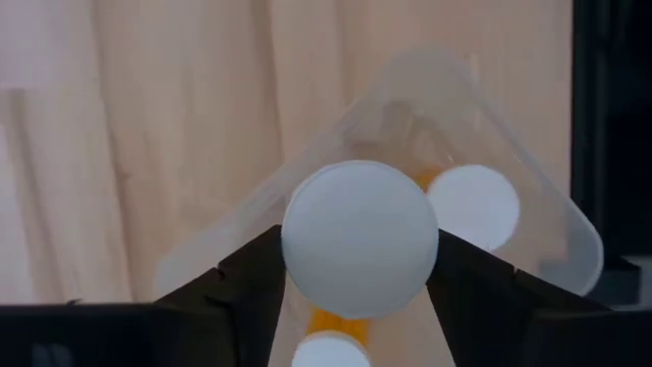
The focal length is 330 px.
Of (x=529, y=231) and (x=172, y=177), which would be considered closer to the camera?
(x=529, y=231)

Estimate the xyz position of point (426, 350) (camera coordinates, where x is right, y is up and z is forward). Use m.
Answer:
(0.076, -0.127, 0.255)

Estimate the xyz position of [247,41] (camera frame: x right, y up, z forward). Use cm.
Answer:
(-6.0, 10.7, 24.1)

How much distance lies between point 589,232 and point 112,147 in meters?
0.368

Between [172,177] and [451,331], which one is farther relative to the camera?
[172,177]

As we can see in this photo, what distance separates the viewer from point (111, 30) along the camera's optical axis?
249mm

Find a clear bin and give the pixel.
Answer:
(551, 220)

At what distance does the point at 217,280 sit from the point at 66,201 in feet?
0.919

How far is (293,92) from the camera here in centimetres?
24.2

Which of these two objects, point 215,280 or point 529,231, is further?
point 529,231

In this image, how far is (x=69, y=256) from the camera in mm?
276

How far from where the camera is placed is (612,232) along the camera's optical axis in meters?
0.234

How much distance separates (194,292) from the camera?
63mm

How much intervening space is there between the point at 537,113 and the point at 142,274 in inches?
12.93

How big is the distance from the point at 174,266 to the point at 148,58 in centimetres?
16.4

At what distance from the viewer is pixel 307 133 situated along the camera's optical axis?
24.5 cm

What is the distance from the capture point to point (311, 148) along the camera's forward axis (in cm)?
24.6

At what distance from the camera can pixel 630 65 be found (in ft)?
0.719

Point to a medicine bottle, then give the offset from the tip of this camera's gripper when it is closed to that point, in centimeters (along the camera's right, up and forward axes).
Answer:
(359, 237), offset (-0.1, 0.5, -1.7)
